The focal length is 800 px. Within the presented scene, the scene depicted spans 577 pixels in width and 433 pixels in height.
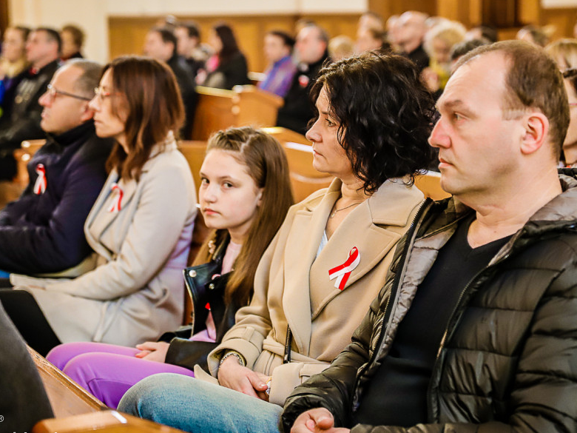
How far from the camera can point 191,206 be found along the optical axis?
2940 mm

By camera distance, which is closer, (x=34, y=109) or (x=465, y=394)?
(x=465, y=394)

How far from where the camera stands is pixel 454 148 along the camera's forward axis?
1539mm

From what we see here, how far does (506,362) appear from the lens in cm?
143

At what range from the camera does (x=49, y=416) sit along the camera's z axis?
4.65ft

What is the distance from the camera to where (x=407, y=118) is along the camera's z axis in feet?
6.67

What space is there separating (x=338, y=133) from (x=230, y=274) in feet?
2.05

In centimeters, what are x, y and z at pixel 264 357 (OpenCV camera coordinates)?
(-6, 37, 212)

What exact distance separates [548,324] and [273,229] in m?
1.17

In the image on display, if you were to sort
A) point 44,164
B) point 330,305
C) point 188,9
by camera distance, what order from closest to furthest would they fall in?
1. point 330,305
2. point 44,164
3. point 188,9

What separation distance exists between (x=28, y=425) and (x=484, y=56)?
1.07 m

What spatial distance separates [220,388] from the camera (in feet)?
6.09

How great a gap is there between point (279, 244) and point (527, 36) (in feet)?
18.6

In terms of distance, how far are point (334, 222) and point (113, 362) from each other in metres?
0.77

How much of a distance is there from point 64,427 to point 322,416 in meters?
0.55

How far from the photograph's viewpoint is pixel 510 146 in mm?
1507

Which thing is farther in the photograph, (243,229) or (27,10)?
(27,10)

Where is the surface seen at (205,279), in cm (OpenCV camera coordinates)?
(-26, 20, 248)

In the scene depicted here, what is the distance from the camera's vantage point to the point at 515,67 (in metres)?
1.51

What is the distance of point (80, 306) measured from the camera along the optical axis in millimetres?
2869

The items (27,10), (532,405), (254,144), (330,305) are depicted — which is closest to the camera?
(532,405)

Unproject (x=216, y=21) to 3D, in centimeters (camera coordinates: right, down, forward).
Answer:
(-119, -322, 1315)
